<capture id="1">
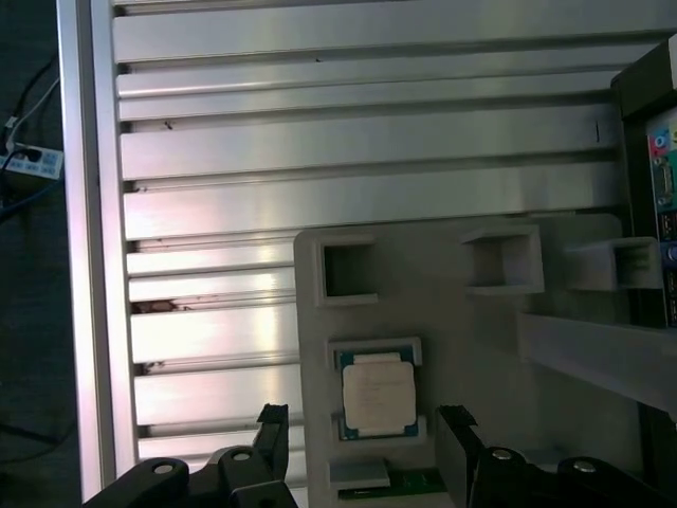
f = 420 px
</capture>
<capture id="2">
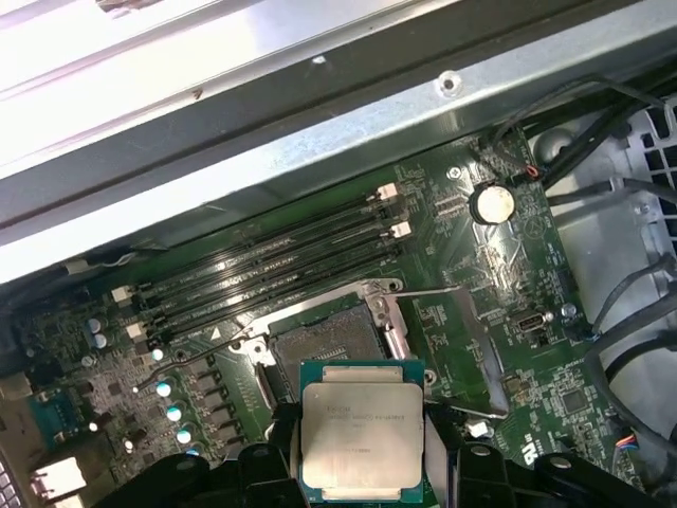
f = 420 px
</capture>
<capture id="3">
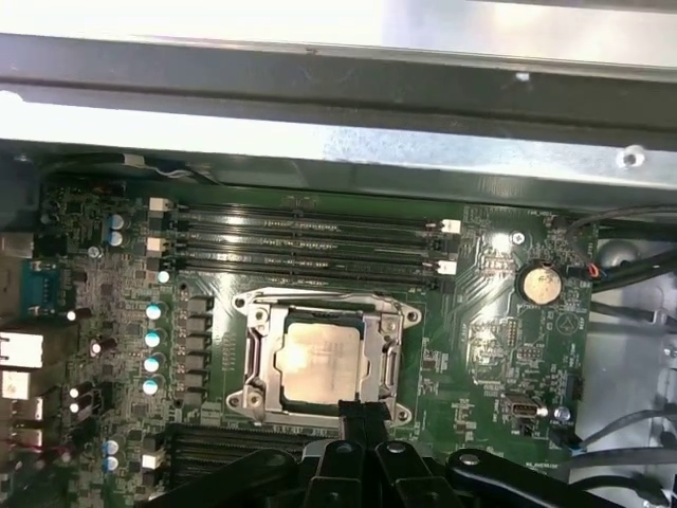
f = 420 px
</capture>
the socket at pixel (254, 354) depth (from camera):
229 mm
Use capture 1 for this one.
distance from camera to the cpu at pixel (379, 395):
250 mm
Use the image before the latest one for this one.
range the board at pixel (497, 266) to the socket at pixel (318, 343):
109 mm
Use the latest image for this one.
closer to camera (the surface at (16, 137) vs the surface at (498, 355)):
the surface at (16, 137)
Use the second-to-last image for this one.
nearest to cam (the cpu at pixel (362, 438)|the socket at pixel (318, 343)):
the cpu
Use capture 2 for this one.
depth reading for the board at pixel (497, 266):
235 mm
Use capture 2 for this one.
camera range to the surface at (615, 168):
249 mm
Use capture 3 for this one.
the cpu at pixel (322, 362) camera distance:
225 mm
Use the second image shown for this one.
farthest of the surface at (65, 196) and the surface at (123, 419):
the surface at (123, 419)
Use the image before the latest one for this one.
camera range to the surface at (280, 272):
233 mm
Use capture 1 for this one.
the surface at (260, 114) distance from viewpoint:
277 mm
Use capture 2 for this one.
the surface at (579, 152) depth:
237 mm
